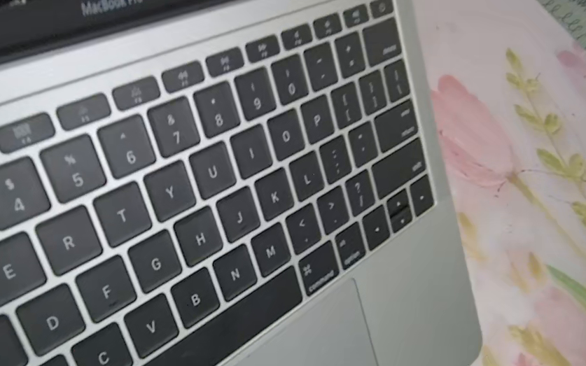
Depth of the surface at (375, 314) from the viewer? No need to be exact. 23cm.
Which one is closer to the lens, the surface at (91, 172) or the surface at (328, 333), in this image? The surface at (91, 172).
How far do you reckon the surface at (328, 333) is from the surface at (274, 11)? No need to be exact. 13cm.
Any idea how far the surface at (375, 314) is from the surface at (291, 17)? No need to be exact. 13cm.
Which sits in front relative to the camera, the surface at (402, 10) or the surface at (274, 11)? The surface at (274, 11).
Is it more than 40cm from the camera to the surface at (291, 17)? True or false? False.
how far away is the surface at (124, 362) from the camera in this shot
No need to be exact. 15cm.
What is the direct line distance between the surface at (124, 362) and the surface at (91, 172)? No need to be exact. 6cm.
